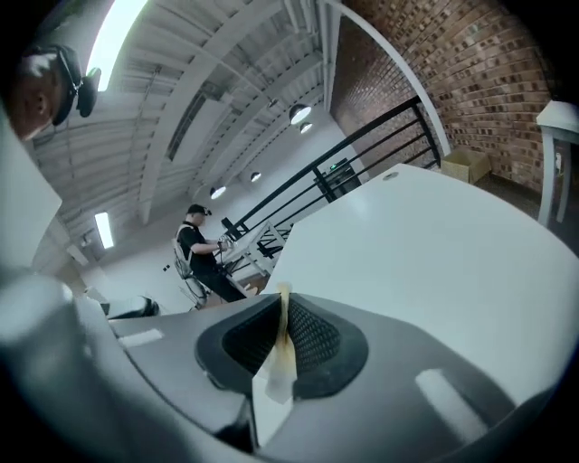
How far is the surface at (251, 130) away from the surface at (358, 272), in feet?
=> Looks like 14.5 ft.
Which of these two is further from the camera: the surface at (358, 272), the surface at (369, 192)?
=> My answer is the surface at (369, 192).
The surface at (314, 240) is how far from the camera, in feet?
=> Depth: 1.4 ft.
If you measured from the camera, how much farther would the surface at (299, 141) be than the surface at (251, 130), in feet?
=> 4.9 ft farther.
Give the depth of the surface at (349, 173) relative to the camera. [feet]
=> Depth: 17.2 ft.
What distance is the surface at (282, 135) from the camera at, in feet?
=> Roughly 15.8 ft.
